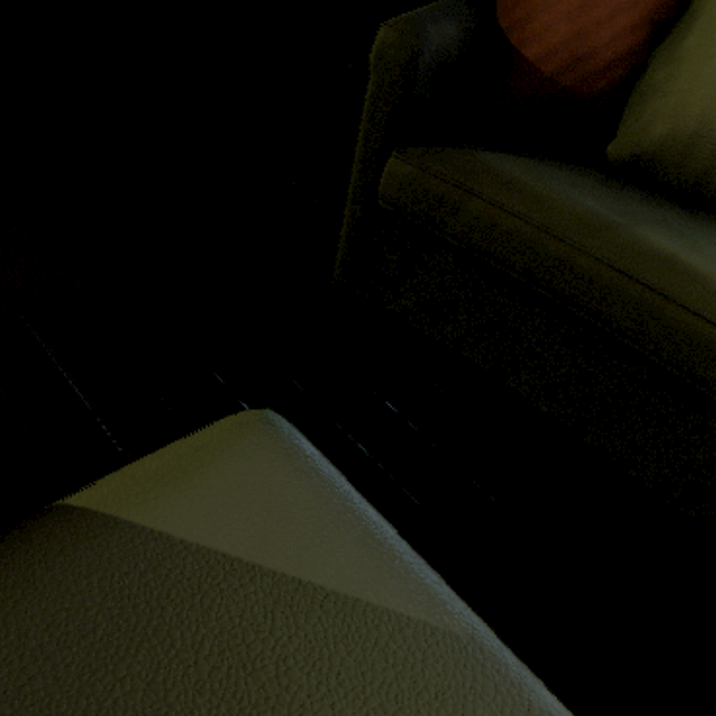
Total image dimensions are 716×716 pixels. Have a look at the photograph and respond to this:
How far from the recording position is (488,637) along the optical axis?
0.70m

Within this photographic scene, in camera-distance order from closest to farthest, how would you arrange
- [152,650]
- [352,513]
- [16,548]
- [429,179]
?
[152,650] → [16,548] → [352,513] → [429,179]

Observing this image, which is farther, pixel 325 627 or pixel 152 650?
pixel 325 627

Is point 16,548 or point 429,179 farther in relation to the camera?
point 429,179

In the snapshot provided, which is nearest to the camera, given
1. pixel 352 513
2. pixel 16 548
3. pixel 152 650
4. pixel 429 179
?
pixel 152 650

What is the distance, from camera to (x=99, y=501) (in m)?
0.69

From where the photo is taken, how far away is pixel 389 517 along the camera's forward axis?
1.22m

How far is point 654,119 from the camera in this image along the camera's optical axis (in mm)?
1307

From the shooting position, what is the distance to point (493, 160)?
4.34 feet

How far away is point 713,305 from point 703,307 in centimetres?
1

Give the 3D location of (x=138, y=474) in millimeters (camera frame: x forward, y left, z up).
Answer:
(728, 273, -145)

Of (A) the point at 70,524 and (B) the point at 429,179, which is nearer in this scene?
(A) the point at 70,524

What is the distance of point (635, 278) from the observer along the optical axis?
1.16m

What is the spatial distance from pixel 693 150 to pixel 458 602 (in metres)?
1.00

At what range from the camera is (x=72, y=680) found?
54 centimetres

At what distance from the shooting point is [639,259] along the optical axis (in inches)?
46.1

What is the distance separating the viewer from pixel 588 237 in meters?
1.19

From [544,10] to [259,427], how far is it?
103cm

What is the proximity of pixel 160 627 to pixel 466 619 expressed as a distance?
13.4 inches

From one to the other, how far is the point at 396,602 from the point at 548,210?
0.82m

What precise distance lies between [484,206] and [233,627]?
0.92m

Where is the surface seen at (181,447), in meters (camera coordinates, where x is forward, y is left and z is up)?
(0.78, 0.23, -0.12)

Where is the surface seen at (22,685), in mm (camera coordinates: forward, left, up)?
(528, 317, -310)
